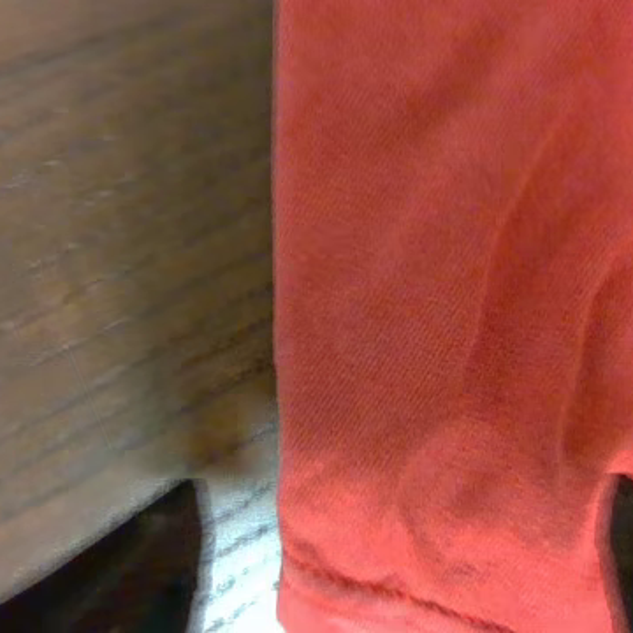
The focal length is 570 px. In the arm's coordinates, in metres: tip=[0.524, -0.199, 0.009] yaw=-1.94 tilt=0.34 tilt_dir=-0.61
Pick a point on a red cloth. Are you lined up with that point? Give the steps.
Red cloth: at (623, 199)
Where the gripper would land: (397, 504)
Gap right in the image ≈ 0.040 m
Gap up in the image ≈ 0.054 m
Image right, in the arm's axes = (cos(yaw), sin(yaw)) = (cos(-1.94), sin(-1.94)) = (-0.361, -0.933)
Image up, in the arm's axes = (-sin(yaw), cos(yaw)) = (0.933, -0.361)
Move = gap right × image right + gap up × image up = 0.040 × (-0.361, -0.933) + 0.054 × (0.933, -0.361) = (0.036, -0.057) m
Goal = tip + move = (0.524, -0.199) + (0.036, -0.057) = (0.560, -0.256) m
Length of the move = √(0.036² + (-0.057)²) = 0.067 m
Lined up (within 0.02 m)? 0.067 ≥ 0.02, so no
